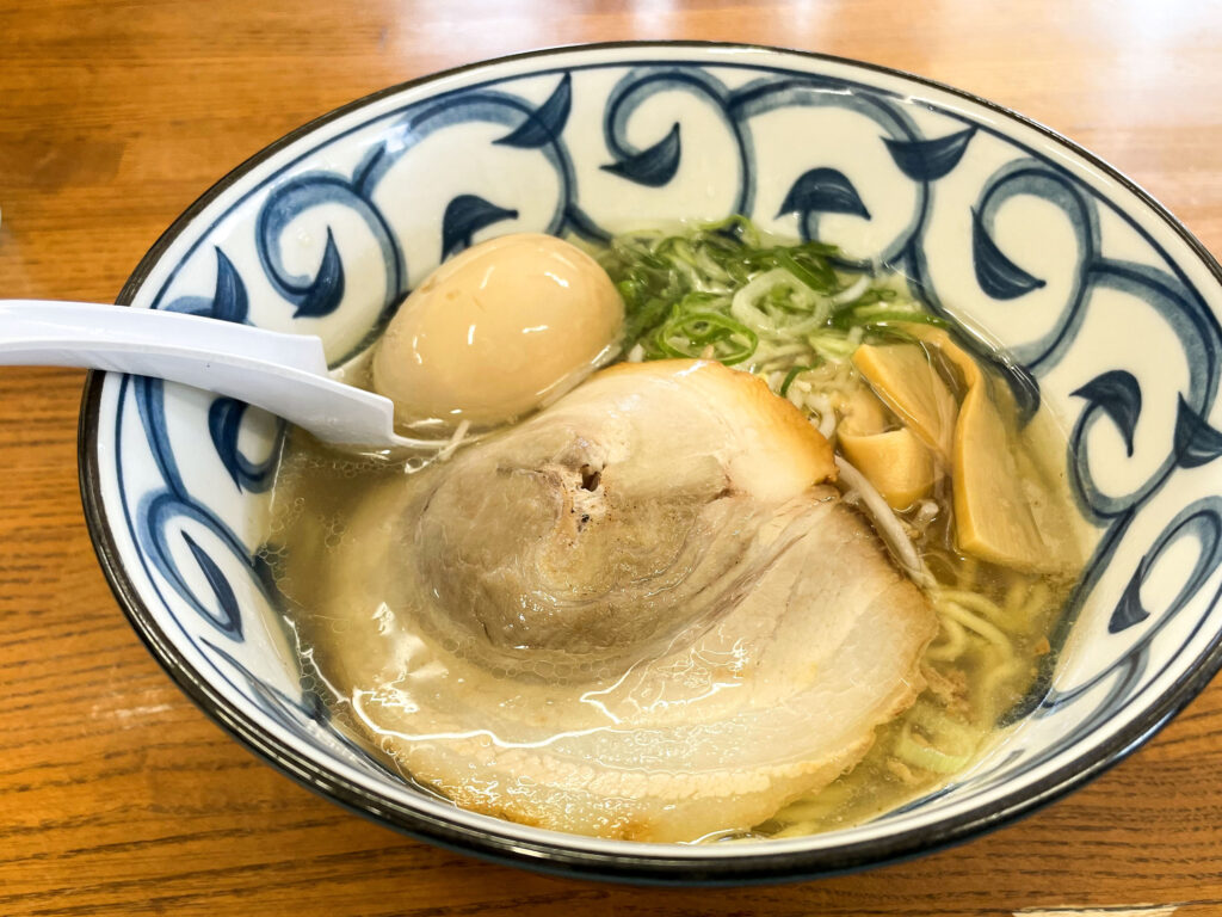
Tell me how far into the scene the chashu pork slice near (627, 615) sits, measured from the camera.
0.255 metres

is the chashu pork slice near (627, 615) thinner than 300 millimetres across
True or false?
true

